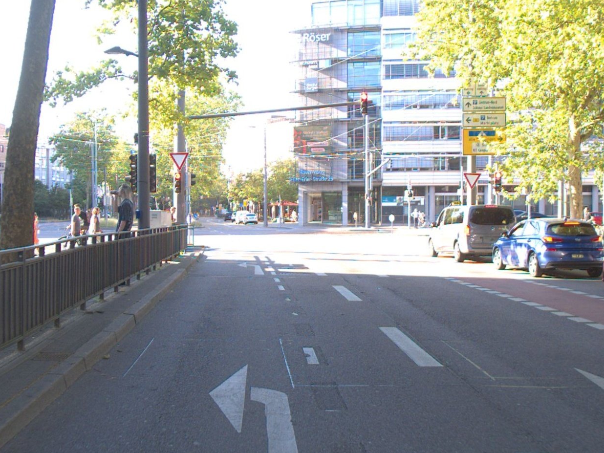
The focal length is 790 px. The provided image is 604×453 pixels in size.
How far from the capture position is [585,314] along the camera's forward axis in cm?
1249

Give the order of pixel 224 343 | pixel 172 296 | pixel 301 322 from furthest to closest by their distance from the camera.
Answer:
pixel 172 296
pixel 301 322
pixel 224 343

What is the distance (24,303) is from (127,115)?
1723 cm

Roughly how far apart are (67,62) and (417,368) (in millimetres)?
17416

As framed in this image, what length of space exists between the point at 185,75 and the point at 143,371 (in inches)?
547

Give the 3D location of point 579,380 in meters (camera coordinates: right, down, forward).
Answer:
(2.64, 1.40, 7.60)

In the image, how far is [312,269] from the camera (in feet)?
70.1

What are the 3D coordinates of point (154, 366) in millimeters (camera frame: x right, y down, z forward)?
(-1474, 1337, 7871)

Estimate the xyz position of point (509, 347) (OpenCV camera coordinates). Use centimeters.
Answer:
(246, 137, 941)

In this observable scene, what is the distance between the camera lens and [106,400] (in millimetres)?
6436

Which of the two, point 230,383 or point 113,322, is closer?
point 230,383

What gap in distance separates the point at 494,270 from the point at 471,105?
54.3 feet

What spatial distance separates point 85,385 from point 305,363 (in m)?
2.33

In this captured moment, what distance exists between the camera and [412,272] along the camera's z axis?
20.8 m

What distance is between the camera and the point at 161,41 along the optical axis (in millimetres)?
20349

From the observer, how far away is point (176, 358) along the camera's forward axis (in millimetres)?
8423

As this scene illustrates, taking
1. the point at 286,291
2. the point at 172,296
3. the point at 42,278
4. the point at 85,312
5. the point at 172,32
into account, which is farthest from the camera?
the point at 172,32

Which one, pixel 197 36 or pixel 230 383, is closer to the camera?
pixel 230 383

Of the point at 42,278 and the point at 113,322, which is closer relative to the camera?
the point at 42,278

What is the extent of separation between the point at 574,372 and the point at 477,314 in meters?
4.37

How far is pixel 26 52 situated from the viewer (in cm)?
1055

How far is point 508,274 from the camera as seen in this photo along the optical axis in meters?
20.6

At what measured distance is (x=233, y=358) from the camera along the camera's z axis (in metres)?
8.42
